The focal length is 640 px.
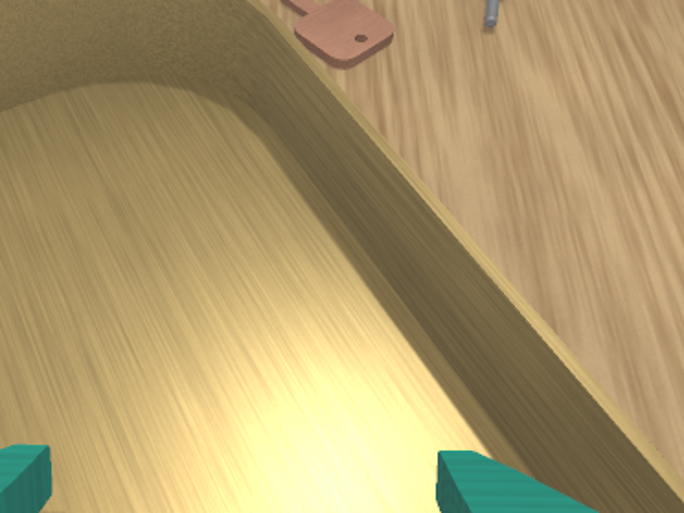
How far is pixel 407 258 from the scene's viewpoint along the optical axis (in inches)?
5.52

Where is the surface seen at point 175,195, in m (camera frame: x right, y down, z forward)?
(-0.045, -0.016, 0.167)

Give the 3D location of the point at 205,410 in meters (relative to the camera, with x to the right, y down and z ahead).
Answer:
(-0.030, 0.033, 0.134)

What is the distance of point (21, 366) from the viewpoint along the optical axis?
0.450 feet

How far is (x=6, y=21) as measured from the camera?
0.165 meters

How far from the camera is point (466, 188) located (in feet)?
0.582

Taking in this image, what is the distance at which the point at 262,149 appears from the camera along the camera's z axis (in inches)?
7.01

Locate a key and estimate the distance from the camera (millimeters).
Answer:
(339,28), 209 millimeters

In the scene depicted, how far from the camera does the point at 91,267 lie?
0.502 feet

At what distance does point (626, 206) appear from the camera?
0.578ft

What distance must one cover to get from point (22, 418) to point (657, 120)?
188mm

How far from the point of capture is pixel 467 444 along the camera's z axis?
133mm
